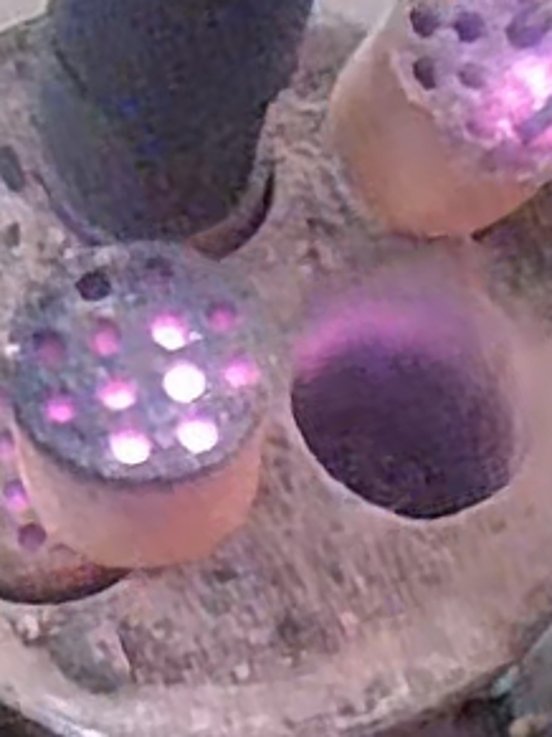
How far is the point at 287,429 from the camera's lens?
24.47 inches

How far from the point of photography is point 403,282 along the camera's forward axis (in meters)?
0.696

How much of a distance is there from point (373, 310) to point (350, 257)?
1.31 inches

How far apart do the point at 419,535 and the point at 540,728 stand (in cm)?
47.4

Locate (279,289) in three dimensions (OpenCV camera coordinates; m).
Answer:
(0.001, -0.035, 0.651)

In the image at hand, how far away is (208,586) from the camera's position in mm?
584

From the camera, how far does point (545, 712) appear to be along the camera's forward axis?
1.028 m

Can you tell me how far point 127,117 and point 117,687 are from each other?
223mm

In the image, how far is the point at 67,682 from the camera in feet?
1.807

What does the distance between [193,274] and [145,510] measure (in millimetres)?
105

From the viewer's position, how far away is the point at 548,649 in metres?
1.046

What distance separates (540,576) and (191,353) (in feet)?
0.576

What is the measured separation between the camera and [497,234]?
675mm

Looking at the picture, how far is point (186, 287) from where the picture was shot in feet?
1.796

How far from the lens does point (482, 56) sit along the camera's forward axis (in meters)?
0.591

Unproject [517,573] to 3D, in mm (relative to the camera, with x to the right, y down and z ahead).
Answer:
(98, 84, 596)

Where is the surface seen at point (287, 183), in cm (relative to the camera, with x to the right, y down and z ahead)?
(0.5, -8.7, 68.4)
